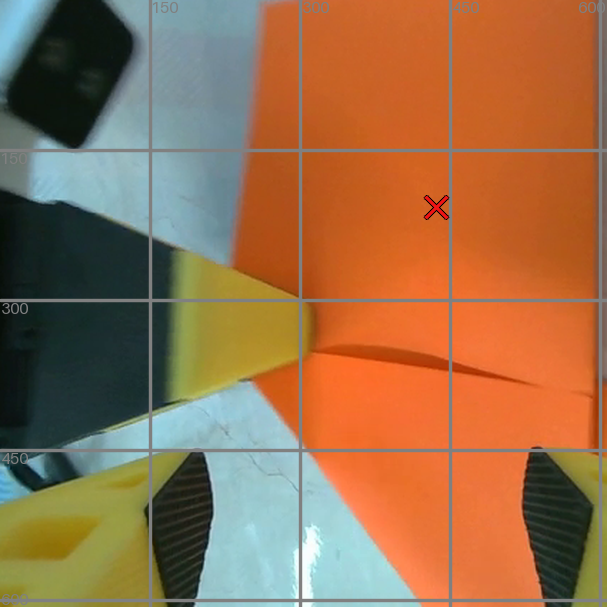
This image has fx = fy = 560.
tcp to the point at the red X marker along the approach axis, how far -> 2.4 inches
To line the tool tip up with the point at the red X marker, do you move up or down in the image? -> Up
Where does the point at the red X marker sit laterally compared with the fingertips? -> Right: 0.7 inches
